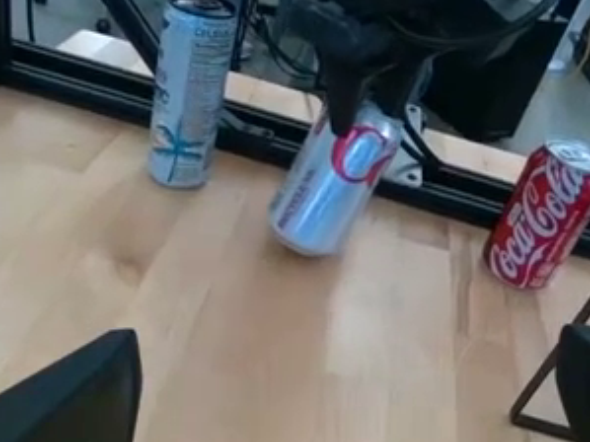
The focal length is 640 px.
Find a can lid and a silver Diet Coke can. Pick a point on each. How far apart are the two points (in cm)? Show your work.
Can lid: pixel (573, 150), depth ≈ 50.4 cm
Silver Diet Coke can: pixel (342, 160), depth ≈ 46.9 cm
Gap in the image plane ≈ 18.7 cm
Depth gap = 50.4 − 46.9 = 3.5 cm
Total distance = √(gap in the image plane² + depth gap²) = √(18.7² + 3.5²) = 19.0 cm
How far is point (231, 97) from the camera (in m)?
0.723
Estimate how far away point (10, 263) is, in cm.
44.8
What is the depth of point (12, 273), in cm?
44.1
